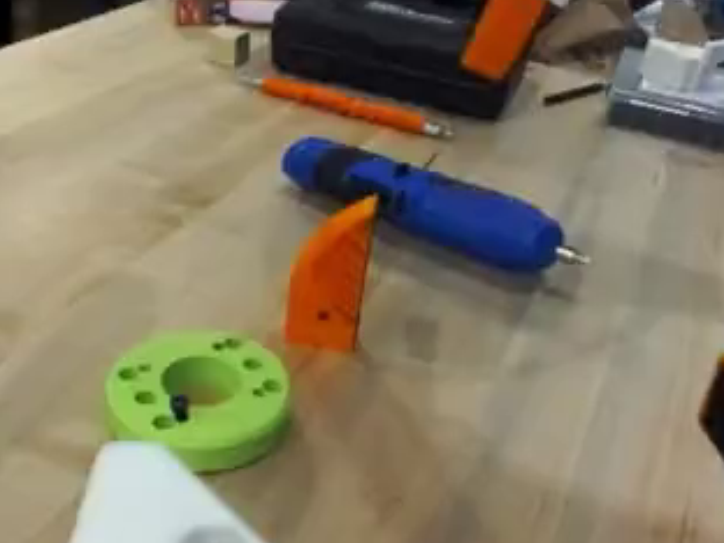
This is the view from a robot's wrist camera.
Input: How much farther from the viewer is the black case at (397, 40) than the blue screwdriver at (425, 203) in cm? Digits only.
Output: 21.9
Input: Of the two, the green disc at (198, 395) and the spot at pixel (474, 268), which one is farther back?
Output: spot at pixel (474, 268)
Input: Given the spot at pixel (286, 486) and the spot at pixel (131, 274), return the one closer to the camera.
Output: spot at pixel (286, 486)
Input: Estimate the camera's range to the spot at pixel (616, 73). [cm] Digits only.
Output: 87.4
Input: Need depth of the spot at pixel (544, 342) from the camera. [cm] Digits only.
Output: 50.3
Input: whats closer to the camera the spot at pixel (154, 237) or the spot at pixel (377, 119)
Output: spot at pixel (154, 237)
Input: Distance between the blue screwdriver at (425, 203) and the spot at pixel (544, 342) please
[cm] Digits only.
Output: 12.4
